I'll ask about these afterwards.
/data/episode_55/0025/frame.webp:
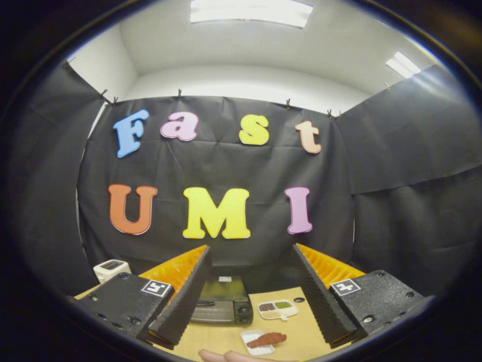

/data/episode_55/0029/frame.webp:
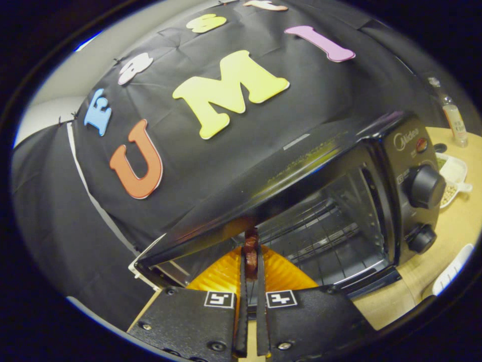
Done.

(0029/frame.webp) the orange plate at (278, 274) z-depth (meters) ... 0.088
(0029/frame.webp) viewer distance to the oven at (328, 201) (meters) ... 0.314
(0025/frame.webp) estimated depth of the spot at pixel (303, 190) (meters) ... 0.871
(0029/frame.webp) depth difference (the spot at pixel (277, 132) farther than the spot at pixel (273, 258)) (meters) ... 0.345
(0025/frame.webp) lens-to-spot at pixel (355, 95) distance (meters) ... 1.798
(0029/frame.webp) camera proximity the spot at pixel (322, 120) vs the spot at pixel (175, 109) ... spot at pixel (322, 120)
